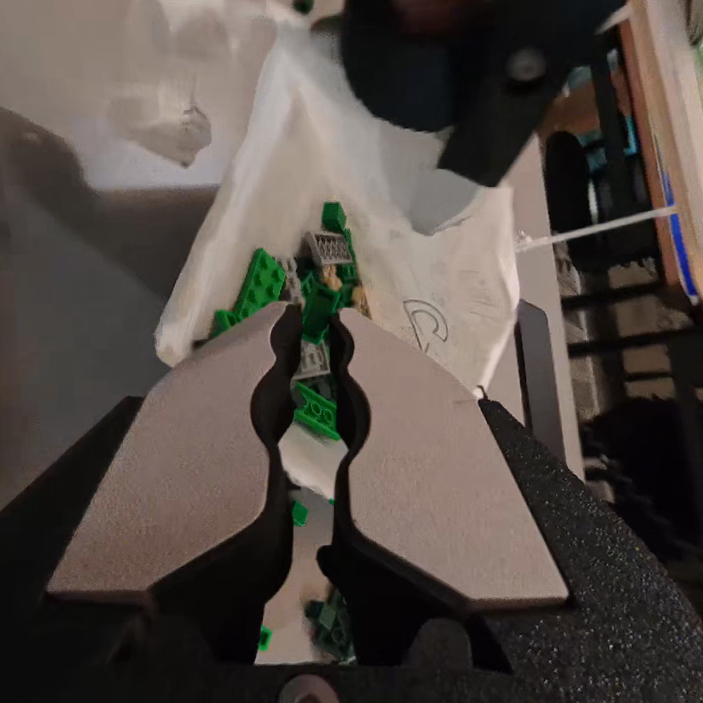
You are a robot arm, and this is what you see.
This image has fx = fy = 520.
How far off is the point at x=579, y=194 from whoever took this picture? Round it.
The distance between the camera and the point at x=579, y=194 comes out to 88 in.
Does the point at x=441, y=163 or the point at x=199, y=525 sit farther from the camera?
Of the point at x=441, y=163 and the point at x=199, y=525, the one sitting further away is the point at x=441, y=163.
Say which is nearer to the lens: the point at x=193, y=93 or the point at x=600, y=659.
Comparing how far the point at x=193, y=93 and the point at x=600, y=659 are from the camera, the nearer is the point at x=600, y=659.
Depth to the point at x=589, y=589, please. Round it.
The range from the camera to the point at x=589, y=589 is 3 in.
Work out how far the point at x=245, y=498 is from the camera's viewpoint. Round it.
The camera is separated from the point at x=245, y=498 by 3 in.
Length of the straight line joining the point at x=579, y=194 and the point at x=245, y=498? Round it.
In the real scene, the point at x=579, y=194 and the point at x=245, y=498 are separated by 97 in, point to point.
